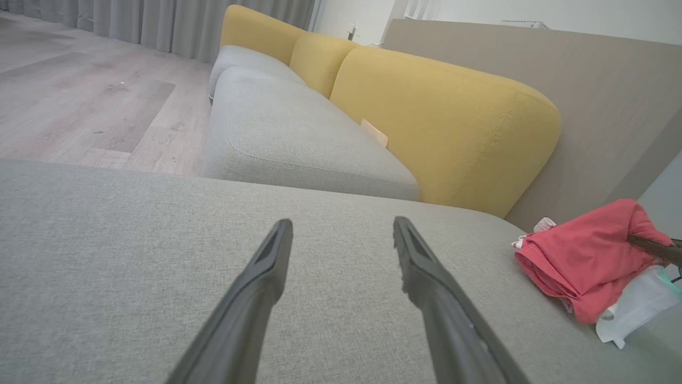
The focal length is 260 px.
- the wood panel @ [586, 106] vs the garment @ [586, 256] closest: The garment.
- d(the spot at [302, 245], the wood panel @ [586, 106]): 91.3 cm.
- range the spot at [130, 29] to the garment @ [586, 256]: 390.1 cm.
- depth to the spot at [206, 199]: 29.3 cm.
